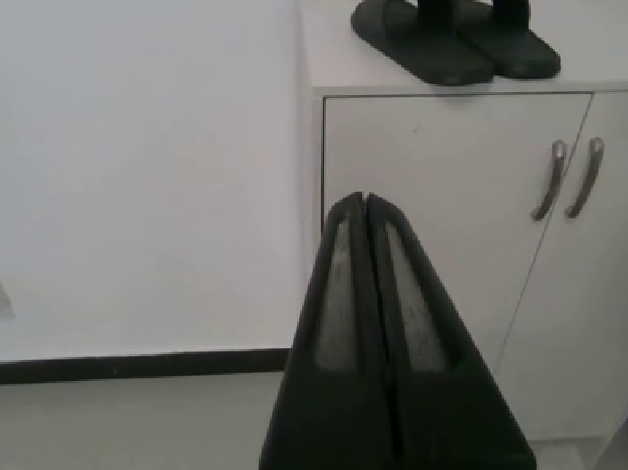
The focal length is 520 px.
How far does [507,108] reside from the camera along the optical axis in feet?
1.26

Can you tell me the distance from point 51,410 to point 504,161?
0.81 metres

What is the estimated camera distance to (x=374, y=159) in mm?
399

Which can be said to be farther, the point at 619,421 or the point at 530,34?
the point at 619,421

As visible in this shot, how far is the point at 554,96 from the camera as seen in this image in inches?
15.13

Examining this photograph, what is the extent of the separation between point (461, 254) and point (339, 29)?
233 mm

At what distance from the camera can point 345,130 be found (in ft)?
1.24

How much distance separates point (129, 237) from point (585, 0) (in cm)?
64.1

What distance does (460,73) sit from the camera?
14.06 inches

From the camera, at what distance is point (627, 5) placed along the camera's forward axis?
0.55 meters

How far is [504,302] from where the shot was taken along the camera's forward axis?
20.86 inches

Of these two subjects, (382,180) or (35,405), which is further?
(35,405)

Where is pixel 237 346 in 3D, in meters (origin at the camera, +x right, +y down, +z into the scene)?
(-0.131, 0.191, 0.885)

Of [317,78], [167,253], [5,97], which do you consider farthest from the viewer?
[167,253]

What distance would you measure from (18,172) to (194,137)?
0.747 ft

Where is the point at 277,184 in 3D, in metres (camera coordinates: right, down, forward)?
(-0.049, -0.067, 0.686)

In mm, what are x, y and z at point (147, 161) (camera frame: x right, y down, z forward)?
(-211, -94, 652)

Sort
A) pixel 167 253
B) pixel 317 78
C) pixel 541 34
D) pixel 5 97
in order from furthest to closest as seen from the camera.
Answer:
pixel 167 253, pixel 5 97, pixel 541 34, pixel 317 78

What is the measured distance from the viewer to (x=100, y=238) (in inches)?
28.38

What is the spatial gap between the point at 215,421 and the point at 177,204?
38.3cm

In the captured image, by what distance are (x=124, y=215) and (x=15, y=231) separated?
15.1 centimetres

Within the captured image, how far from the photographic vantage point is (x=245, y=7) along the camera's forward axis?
1.812ft

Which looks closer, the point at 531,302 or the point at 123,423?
the point at 531,302
